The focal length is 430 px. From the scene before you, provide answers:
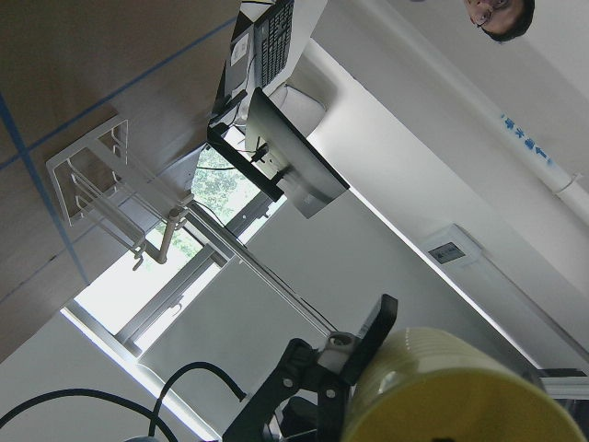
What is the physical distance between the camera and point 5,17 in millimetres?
363

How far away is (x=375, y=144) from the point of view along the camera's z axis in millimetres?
2498

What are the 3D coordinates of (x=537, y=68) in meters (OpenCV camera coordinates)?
(1.337, -0.852, 2.346)

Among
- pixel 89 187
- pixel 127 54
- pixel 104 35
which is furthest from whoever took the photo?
pixel 89 187

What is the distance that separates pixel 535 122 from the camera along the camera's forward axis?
8.295ft

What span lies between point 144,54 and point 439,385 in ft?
1.802

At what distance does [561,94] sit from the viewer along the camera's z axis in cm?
236.1

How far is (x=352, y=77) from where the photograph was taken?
7.411ft

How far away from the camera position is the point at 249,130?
3.904ft

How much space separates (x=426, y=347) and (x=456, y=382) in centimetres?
3.7

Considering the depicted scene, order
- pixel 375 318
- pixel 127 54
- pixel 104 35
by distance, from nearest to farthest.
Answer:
1. pixel 375 318
2. pixel 104 35
3. pixel 127 54

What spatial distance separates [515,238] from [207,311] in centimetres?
175.1

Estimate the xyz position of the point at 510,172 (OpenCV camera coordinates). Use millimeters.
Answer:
(1179, -278, 2342)

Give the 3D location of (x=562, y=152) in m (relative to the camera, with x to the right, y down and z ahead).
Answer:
(1.594, -0.423, 2.538)

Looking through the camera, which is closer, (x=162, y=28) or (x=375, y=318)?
(x=375, y=318)

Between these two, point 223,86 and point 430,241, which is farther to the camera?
point 430,241

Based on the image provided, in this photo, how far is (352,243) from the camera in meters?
2.852

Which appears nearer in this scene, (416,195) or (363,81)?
(363,81)

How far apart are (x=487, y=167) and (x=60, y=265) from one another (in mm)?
2120

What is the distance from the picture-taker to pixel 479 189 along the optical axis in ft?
7.469

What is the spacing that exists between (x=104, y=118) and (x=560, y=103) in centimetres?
255.7

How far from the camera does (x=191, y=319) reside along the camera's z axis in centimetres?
241.6

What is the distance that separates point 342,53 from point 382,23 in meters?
0.269
